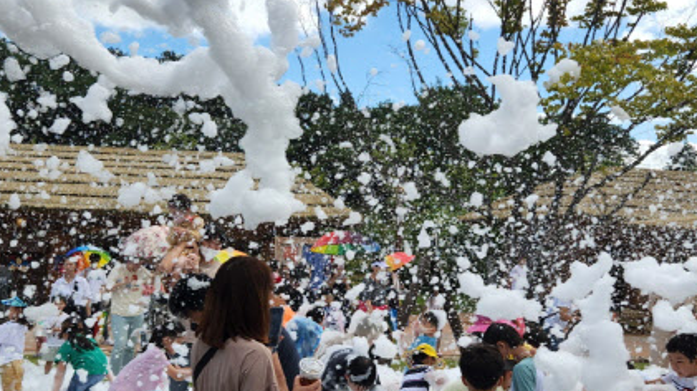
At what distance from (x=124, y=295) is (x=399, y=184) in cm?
775

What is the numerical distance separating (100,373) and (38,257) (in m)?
8.30

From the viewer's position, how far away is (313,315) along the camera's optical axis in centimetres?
634

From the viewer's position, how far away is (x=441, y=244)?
12547 mm

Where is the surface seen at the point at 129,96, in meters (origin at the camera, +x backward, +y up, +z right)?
(-24.71, 3.66, -8.18)

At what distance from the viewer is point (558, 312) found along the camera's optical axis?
7.79 meters

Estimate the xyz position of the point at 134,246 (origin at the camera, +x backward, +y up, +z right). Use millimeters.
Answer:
(-6495, -507, -2123)

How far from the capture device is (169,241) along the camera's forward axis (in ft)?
19.7

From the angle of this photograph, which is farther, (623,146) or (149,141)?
(149,141)

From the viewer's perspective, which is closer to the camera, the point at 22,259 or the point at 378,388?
the point at 378,388

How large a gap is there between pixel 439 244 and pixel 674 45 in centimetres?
526

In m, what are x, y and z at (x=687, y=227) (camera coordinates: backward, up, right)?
(-13.68, -0.68, 7.07)

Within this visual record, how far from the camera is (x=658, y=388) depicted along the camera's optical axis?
13.1 ft

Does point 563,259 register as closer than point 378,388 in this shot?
No

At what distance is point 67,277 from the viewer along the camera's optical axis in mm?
7871

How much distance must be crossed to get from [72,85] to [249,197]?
75.7ft

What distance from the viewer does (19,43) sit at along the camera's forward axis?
3.86 meters

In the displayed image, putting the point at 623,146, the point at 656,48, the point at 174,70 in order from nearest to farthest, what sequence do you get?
the point at 174,70 → the point at 656,48 → the point at 623,146

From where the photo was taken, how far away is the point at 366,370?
15.6 ft

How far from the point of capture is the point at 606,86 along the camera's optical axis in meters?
8.74

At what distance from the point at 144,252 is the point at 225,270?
13.9 feet

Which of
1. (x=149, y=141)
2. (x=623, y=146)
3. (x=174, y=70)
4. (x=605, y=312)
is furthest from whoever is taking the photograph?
(x=149, y=141)

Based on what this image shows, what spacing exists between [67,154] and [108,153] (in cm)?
96
